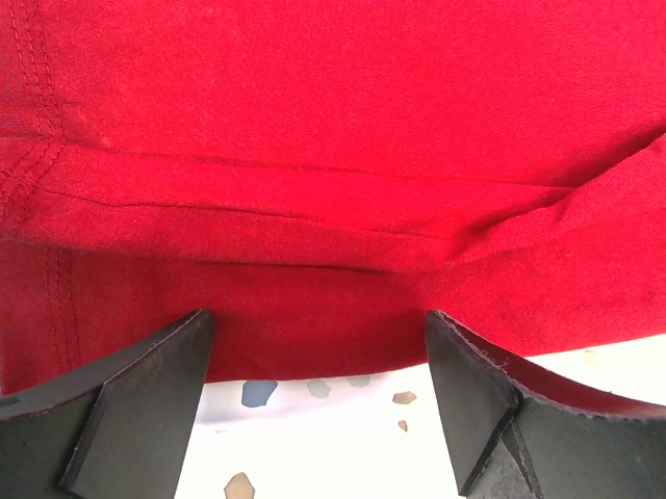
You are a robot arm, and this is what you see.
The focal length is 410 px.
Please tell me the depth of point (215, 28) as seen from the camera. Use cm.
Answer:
Roughly 14.1 centimetres.
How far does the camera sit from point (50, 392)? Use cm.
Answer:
Roughly 7.7 centimetres.
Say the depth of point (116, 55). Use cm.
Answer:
Roughly 13.7 centimetres.
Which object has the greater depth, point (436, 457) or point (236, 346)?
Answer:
Point (436, 457).
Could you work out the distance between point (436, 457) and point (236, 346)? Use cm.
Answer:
Roughly 9.9 centimetres.
